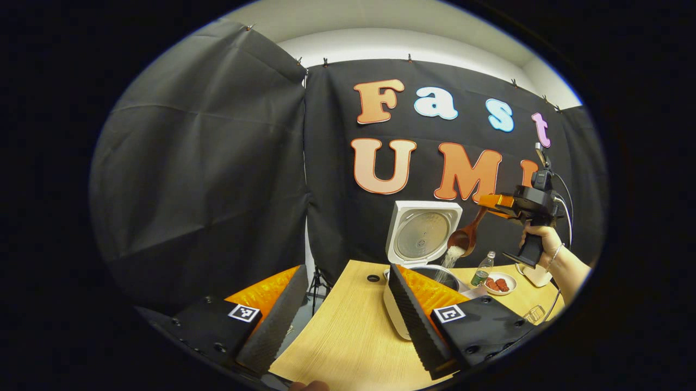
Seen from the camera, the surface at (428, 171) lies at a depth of 77.1 cm.
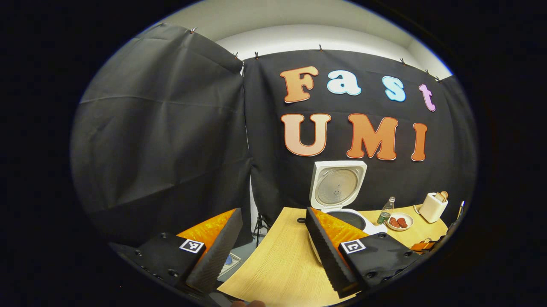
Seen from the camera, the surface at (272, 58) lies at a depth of 87.2 cm.
